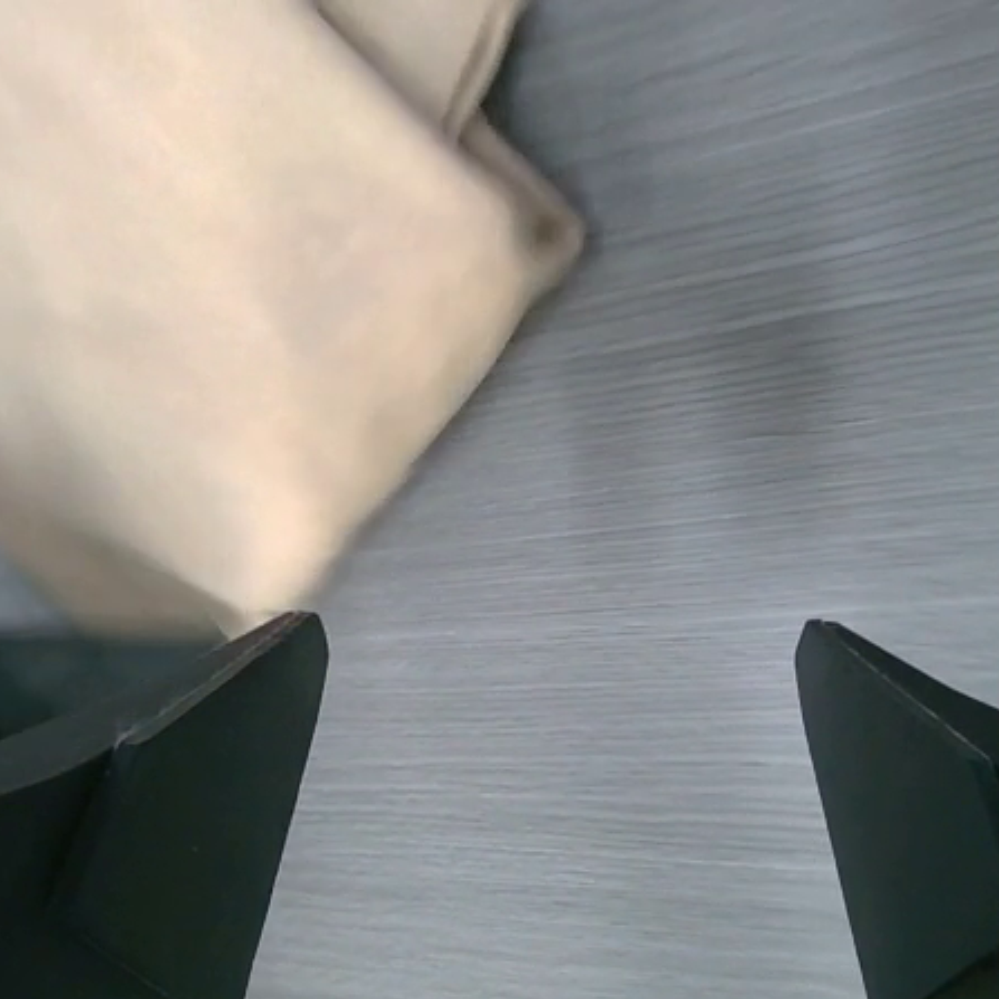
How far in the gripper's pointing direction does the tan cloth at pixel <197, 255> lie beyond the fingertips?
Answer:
Approximately 14.1 cm.
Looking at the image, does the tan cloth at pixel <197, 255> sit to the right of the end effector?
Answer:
Nope.
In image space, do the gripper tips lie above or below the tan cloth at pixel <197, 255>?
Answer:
Below.
